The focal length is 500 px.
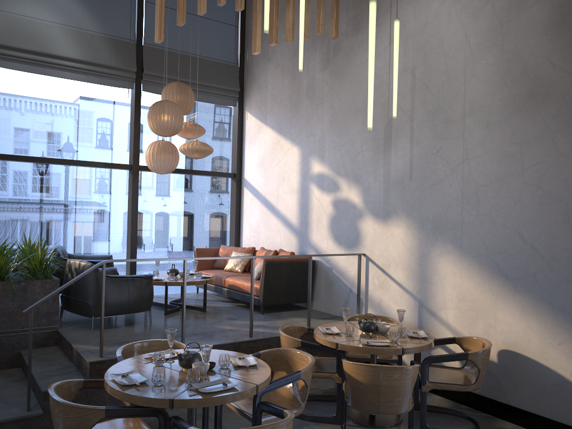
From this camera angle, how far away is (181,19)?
5124mm

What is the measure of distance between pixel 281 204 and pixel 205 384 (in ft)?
15.7

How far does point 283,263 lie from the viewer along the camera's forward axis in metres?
6.52

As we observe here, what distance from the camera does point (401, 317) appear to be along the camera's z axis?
455 centimetres

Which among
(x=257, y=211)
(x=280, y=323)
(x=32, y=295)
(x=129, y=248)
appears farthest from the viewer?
(x=257, y=211)

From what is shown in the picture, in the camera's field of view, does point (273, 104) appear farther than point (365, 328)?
Yes

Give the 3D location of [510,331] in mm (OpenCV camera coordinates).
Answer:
(2052, 1071, 4533)

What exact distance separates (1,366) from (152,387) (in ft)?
9.76

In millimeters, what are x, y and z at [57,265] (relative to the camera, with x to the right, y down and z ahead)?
(-2917, 652, 6317)

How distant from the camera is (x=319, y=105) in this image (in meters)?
6.95

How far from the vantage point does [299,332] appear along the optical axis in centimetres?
494

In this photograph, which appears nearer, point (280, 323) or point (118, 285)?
point (118, 285)

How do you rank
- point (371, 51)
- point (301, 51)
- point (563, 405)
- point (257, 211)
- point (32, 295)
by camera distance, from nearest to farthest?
point (371, 51)
point (563, 405)
point (301, 51)
point (32, 295)
point (257, 211)

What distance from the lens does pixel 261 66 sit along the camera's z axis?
8.27 meters

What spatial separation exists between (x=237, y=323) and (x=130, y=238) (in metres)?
2.69

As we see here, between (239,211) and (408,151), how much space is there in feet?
12.7

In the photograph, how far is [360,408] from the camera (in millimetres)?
3673

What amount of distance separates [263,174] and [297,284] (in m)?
2.20

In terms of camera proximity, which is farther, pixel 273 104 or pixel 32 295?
pixel 273 104

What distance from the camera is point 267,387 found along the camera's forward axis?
336 cm

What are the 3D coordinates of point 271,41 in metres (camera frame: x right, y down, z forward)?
(-0.17, -2.04, 5.82)

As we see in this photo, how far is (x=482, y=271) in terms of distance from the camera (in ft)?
15.7

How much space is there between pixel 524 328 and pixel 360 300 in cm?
206
